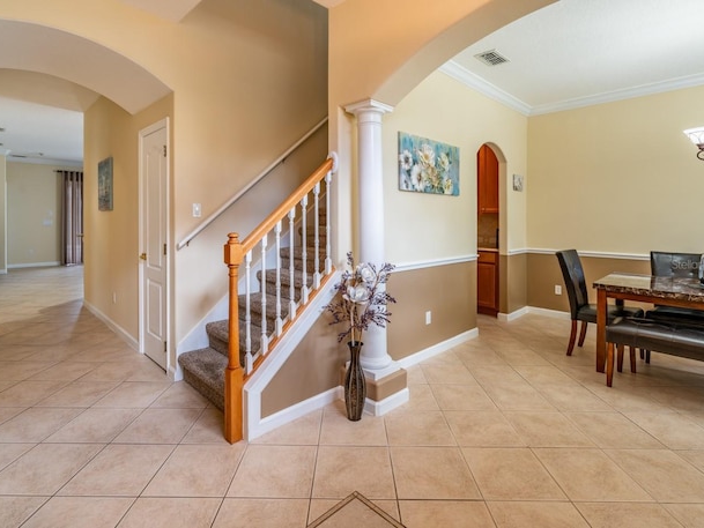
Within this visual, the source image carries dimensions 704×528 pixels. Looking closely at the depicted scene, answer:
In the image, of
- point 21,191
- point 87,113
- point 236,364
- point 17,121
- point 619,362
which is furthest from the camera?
point 21,191

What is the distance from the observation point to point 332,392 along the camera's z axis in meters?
2.70

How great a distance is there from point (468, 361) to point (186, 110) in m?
3.22

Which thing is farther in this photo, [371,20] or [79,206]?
[79,206]

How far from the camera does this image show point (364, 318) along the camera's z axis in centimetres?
244

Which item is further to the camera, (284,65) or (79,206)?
(79,206)

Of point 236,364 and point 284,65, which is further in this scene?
point 284,65

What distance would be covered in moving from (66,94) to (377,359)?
15.8ft

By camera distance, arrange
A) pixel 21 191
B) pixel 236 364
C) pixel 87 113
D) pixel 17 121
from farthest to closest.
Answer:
pixel 21 191 → pixel 17 121 → pixel 87 113 → pixel 236 364

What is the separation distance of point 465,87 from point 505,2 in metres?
2.32

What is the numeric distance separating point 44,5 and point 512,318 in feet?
17.4

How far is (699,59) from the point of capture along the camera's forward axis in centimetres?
359

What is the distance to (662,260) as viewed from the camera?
3.68 metres

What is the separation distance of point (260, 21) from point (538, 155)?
3.82 metres

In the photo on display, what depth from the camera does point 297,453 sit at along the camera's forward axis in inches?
82.2

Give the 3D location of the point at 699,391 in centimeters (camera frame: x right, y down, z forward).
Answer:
(262, 96, 286)

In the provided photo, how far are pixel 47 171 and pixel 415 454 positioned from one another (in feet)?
39.8

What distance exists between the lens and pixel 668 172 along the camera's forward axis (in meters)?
4.21

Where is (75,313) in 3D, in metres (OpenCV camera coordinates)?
(-3.79, 0.68, 5.27)

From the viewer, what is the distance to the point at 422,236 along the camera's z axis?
11.4 ft

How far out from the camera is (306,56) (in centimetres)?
381

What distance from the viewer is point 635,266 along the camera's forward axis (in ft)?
14.7

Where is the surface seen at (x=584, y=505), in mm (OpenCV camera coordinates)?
(1040, 1081, 1700)
